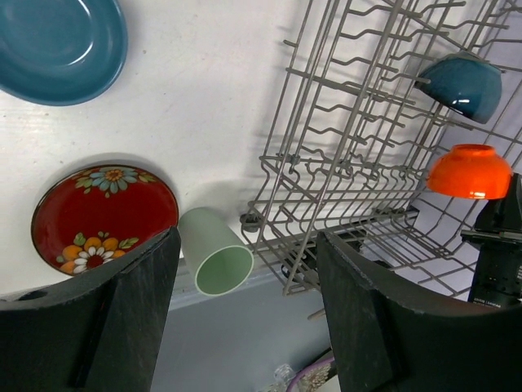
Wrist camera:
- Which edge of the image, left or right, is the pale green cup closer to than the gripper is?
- left
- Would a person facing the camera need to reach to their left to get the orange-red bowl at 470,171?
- yes
